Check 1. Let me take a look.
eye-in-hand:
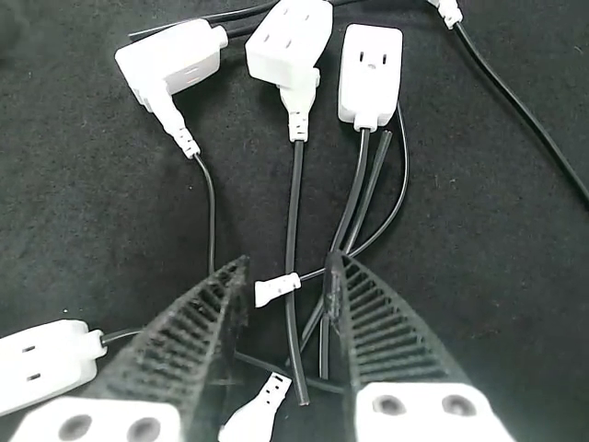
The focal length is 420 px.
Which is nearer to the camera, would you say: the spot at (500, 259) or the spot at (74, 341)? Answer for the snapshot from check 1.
The spot at (74, 341) is the nearer one.
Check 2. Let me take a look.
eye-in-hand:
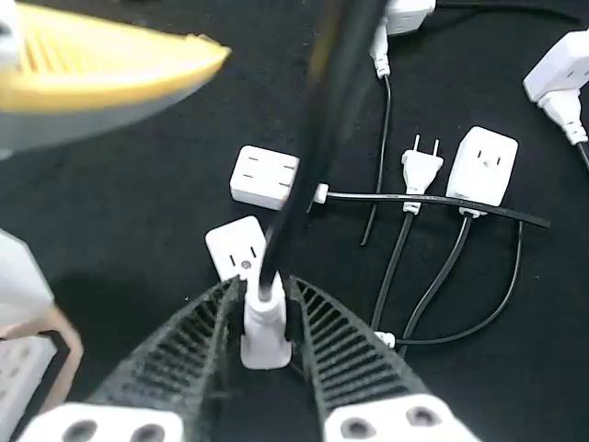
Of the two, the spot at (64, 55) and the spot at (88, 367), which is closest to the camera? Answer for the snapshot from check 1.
the spot at (88, 367)
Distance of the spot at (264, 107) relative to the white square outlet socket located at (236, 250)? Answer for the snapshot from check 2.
I'd say 98 mm.
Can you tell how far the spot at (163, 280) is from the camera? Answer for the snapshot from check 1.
The spot at (163, 280) sits about 203 mm away.
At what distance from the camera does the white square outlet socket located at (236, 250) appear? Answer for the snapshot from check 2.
Estimated at 224 mm.
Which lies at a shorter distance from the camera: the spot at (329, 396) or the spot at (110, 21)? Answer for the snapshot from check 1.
the spot at (329, 396)
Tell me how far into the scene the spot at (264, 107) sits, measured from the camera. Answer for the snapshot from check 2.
It's about 266 mm away.
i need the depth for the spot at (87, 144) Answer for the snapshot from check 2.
The spot at (87, 144) sits about 254 mm away.
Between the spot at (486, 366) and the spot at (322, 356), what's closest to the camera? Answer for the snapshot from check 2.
That would be the spot at (322, 356).
